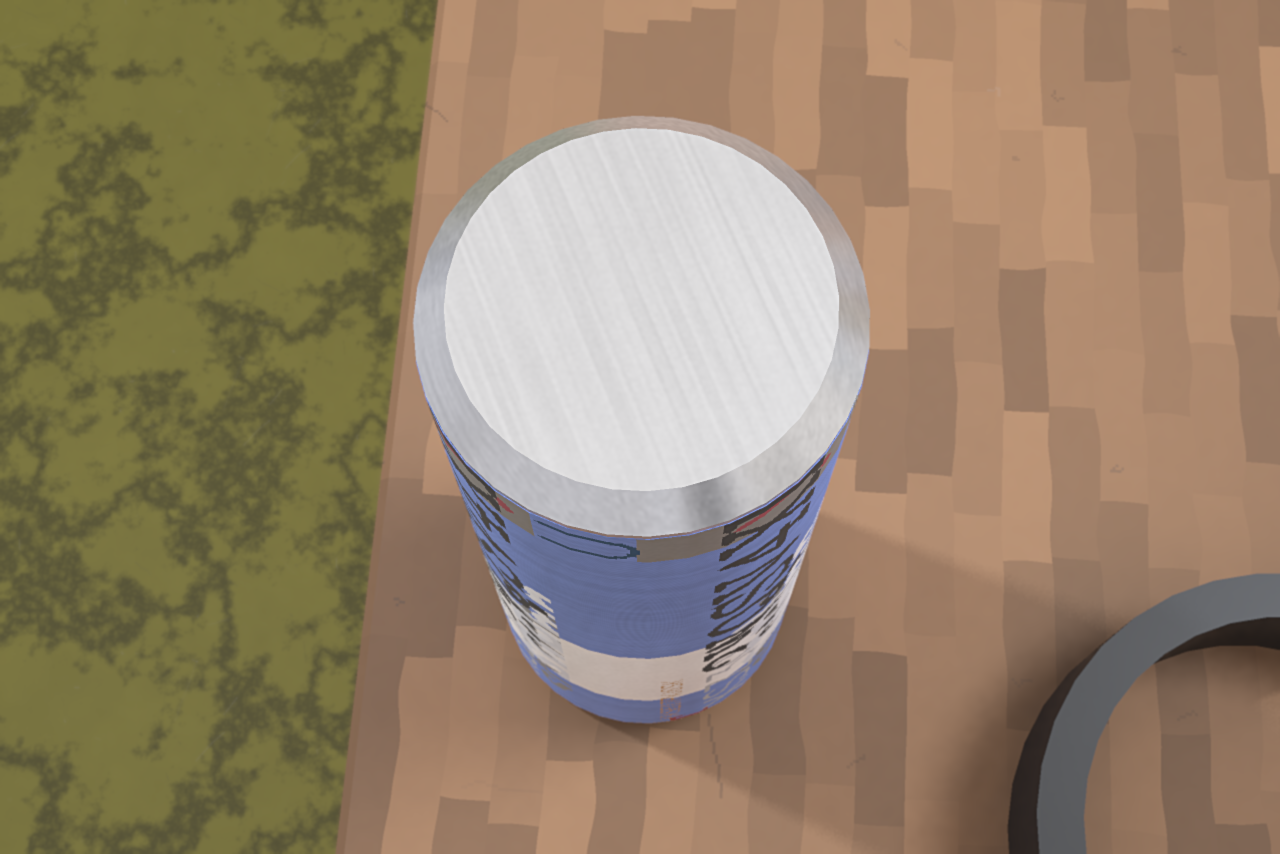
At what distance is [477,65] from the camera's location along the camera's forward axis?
13.82 inches

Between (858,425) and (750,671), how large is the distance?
2.27 inches

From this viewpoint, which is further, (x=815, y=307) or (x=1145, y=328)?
(x=1145, y=328)

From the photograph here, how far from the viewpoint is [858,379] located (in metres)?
0.186

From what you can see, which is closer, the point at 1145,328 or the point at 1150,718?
the point at 1150,718

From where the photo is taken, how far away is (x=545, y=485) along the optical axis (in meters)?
0.180

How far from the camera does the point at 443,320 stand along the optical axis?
0.608 ft

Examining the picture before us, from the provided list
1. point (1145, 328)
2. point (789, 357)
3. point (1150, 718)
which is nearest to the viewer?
point (789, 357)

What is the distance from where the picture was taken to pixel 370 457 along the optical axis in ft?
3.547

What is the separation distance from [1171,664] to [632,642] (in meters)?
0.125

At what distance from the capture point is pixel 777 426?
0.593 feet

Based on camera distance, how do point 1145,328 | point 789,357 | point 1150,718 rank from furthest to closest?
point 1145,328, point 1150,718, point 789,357

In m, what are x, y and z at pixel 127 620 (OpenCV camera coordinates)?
(-0.328, 0.124, 1.045)

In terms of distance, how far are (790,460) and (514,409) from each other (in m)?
0.031

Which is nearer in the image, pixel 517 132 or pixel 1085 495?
pixel 1085 495

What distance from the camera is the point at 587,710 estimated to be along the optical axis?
0.299 m

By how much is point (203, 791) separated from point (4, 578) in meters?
0.195

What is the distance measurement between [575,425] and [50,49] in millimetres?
1125

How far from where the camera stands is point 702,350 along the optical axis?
0.184m

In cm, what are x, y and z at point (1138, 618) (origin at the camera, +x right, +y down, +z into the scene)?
(8.7, 3.3, 28.5)

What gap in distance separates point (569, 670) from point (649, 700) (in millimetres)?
17

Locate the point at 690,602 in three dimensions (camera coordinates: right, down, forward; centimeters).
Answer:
(0.7, 2.3, 21.3)

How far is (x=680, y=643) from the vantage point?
23.6 centimetres
